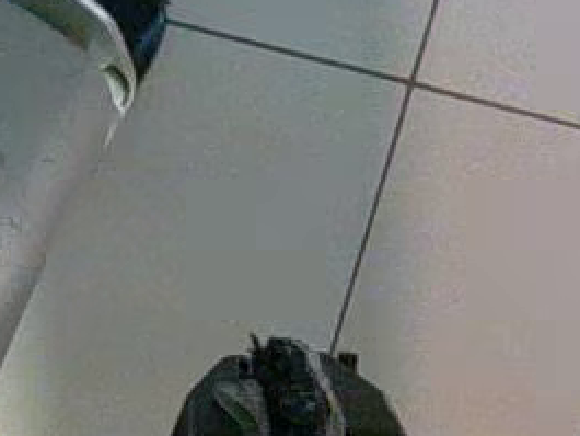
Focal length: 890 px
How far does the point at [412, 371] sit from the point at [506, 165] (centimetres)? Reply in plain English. Looks like 16.5 centimeters.
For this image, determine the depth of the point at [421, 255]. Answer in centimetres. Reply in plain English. Somewhere near 66.0 centimeters.
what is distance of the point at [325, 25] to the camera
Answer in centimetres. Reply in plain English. 62.6 centimeters, roughly.
